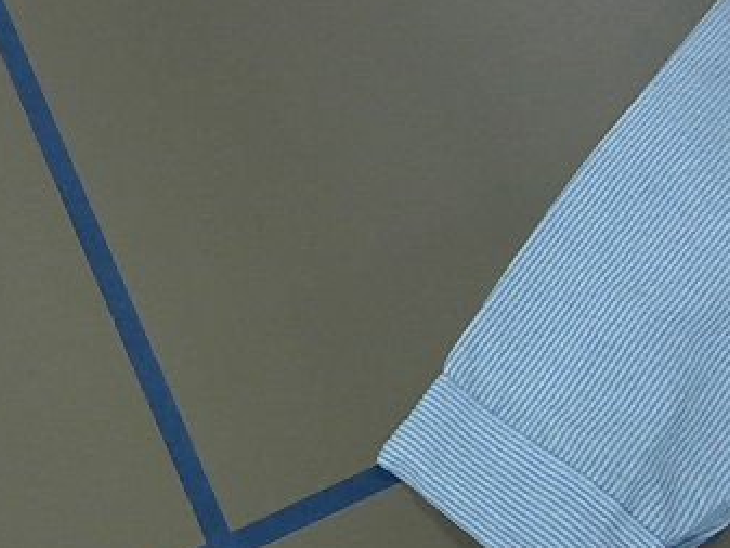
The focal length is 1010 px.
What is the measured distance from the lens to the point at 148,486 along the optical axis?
0.386m

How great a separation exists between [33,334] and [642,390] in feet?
0.798

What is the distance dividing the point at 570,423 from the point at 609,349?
0.034m

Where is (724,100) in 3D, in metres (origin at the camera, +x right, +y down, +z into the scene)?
(0.151, -0.073, 0.438)

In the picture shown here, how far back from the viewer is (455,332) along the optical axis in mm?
409

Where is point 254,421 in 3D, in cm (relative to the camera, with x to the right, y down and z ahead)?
(-4.4, 5.8, 39.5)

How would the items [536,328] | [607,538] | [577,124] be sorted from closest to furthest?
[607,538]
[536,328]
[577,124]

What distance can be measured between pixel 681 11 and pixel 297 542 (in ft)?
0.921

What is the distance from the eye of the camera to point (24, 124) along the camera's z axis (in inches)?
16.93

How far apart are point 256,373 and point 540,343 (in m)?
0.114

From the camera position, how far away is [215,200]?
0.422 m

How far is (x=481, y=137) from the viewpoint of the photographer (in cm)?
43.4

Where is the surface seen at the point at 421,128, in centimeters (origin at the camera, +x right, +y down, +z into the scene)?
(2.4, -6.1, 43.4)

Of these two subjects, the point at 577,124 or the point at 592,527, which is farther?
the point at 577,124

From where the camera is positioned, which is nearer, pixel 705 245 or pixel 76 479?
pixel 76 479

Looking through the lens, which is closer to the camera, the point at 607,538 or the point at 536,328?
the point at 607,538

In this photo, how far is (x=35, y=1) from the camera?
447 millimetres

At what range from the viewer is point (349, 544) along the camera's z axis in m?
0.382

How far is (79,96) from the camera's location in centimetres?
43.4

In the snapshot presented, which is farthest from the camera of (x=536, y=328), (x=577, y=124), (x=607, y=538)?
(x=577, y=124)

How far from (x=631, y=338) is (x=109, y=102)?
0.783 feet

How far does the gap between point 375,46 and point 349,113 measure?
0.033 m

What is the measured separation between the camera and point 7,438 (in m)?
0.390
